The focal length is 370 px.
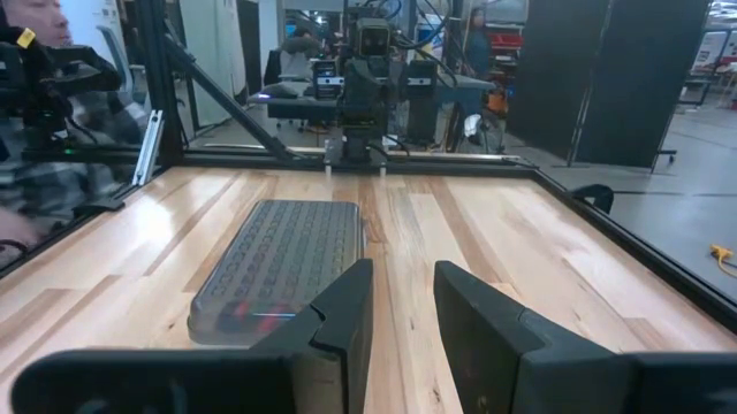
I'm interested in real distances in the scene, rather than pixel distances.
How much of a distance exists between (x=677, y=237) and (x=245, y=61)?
5087 millimetres

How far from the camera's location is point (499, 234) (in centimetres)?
53.2

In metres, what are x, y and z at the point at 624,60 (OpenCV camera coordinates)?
(2.457, -1.443, 3.560)

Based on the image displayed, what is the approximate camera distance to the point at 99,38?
133.32 inches

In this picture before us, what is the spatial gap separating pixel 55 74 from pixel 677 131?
6731 millimetres

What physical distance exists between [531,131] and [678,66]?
155.1 centimetres

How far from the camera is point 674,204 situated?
3.337 m

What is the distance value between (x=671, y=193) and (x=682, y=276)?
13.389ft

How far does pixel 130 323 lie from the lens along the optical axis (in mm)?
329

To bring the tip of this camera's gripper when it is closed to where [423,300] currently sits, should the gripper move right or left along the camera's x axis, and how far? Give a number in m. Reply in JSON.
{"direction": "right", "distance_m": 0.044}

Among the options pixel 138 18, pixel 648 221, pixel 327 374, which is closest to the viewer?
pixel 327 374

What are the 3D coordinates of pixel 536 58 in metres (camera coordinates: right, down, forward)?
(1.992, -1.823, 4.446)

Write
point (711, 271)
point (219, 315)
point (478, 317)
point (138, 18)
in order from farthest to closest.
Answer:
point (711, 271) > point (138, 18) > point (219, 315) > point (478, 317)

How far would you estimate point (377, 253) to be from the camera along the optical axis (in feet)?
1.529

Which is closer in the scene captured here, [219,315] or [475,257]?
[219,315]

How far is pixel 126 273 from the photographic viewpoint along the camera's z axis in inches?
15.63

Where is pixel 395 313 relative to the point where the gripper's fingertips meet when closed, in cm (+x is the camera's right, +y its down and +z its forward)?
(1.4, 8.2, 25.3)

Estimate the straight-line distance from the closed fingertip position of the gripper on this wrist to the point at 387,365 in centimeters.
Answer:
22.2

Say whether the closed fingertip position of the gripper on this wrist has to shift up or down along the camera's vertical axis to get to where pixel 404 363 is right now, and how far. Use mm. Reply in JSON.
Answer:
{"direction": "down", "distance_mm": 108}

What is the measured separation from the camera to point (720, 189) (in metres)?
3.737

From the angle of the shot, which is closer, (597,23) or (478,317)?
(478,317)

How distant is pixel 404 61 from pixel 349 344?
0.572 meters

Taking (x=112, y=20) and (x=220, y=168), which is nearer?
(x=220, y=168)

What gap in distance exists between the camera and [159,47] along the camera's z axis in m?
0.653

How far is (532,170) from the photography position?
2.552ft

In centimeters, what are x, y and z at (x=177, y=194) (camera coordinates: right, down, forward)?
(-31.2, -2.4, 60.2)

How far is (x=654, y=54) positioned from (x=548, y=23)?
114.2 cm
